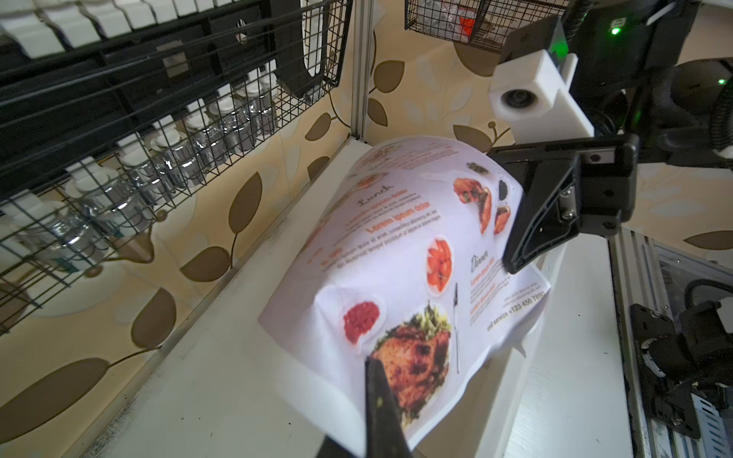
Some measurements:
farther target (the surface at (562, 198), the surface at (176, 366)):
the surface at (176, 366)
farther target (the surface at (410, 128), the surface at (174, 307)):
the surface at (410, 128)
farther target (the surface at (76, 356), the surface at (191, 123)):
the surface at (76, 356)
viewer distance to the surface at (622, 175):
18.7 cm
